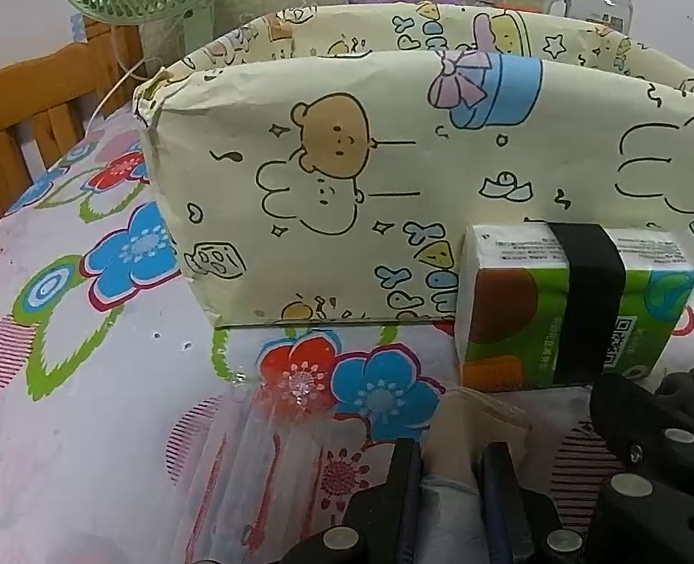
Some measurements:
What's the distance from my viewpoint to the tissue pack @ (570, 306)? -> ~11.4 centimeters.
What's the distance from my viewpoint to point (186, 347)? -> ~17.3 centimeters.
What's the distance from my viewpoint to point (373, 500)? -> ~8.5 centimeters.
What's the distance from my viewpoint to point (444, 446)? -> ~10.7 centimeters.
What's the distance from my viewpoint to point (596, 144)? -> ~10.6 centimeters.
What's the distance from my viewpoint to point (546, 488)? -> ~11.1 centimeters.
